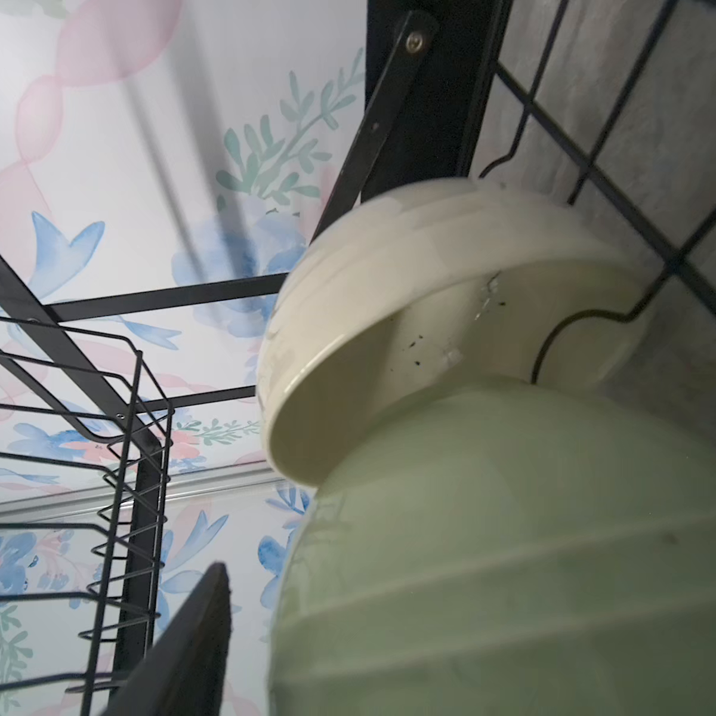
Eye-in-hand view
Camera view: the dish rack at 432,43 left or right of the gripper?
[1] right [2] left
Answer: 1
How far is the dish rack at 432,43 beyond where the jaws currently end, along the gripper axis?
[1] 9.3 inches [2] 4.6 inches [3] 2.3 inches [4] 1.1 inches
Answer: 2
My hand camera: how far up or down to the dish rack at 432,43 from my aim?
[1] 4.7 inches up [2] 4.7 inches down
Answer: 1
